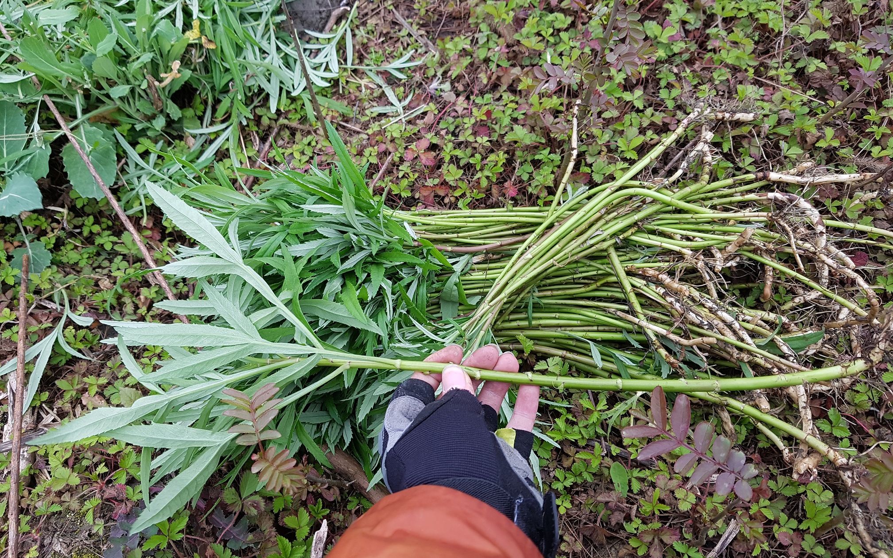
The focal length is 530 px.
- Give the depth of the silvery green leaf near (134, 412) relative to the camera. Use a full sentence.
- In camera coordinates, the silvery green leaf near (134, 412) has a depth of 34.0 centimetres.
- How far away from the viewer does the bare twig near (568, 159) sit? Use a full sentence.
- In this image, the depth of the bare twig near (568, 159) is roughly 54.0 centimetres.
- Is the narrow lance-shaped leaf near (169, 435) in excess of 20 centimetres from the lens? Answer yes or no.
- yes
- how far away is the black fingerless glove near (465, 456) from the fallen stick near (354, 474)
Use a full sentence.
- Between the fallen stick near (354, 474) and the black fingerless glove near (465, 456), the distance is 18.7 centimetres.
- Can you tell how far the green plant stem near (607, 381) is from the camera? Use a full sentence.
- The green plant stem near (607, 381) has a depth from the camera of 37.8 centimetres.
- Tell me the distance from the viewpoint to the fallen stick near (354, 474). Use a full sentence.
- The camera is separated from the fallen stick near (354, 474) by 46.9 centimetres.
